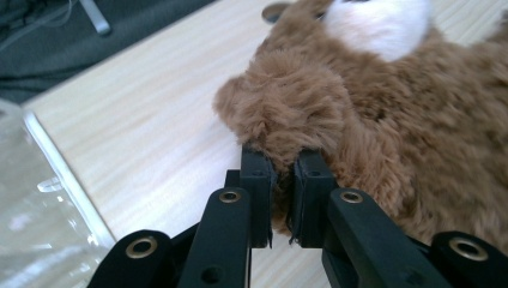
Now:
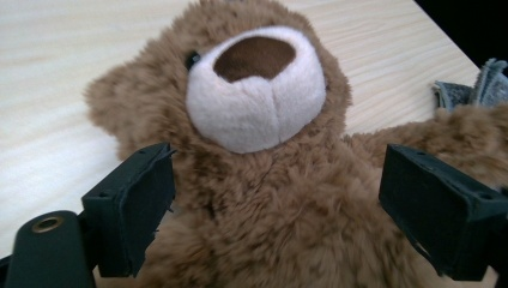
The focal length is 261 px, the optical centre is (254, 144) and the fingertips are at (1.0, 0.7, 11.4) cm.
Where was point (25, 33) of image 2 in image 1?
[130, 102]
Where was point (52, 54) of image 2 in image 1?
[154, 111]
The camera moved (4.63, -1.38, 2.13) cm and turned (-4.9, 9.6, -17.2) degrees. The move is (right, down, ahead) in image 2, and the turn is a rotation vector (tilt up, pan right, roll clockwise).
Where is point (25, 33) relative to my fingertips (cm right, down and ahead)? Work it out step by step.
Same point in image 1: (130, 102)
Lens distortion: small
With the camera's turn undone = (130, 102) rotated by (4.9, -9.6, 17.2) degrees = (92, 27)
Shift in x = 92 - 25 = 67 px
Pixels from centre = 92 - 254 = -162 px
Depth = (focal length * move right - pixels from centre * move ahead) / shift = (261 * 4.63 - (-162) * 2.13) / 67 = (1208.43 - (-345.06)) / 67 = 1553.49 / 67 = 23.2 cm
Right of the camera: about -20.5 cm
Down from the camera: about -10.0 cm
Offset = (right, down, depth) - fingertips = (-20.5, -10.0, 23.2) - (1.0, 0.7, 11.4) = (-21.5, -10.7, 11.8) cm
Would the fingertips close on that exact spot? no
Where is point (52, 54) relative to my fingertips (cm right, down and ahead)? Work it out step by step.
Same point in image 1: (154, 111)
Lens distortion: small
With the camera's turn undone = (154, 111) rotated by (4.9, -9.6, 17.2) degrees = (118, 47)
Shift in x = 118 - 52 = 66 px
Pixels from centre = 118 - 254 = -136 px
Depth = (focal length * move right - pixels from centre * move ahead) / shift = (261 * 4.63 - (-136) * 2.13) / 66 = (1208.43 - (-289.68)) / 66 = 1498.11 / 66 = 22.7 cm
Right of the camera: about -17.8 cm
Down from the camera: about -7.9 cm
Offset = (right, down, depth) - fingertips = (-17.8, -7.9, 22.7) - (1.0, 0.7, 11.4) = (-18.8, -8.6, 11.3) cm
Would the fingertips close on that exact spot? no
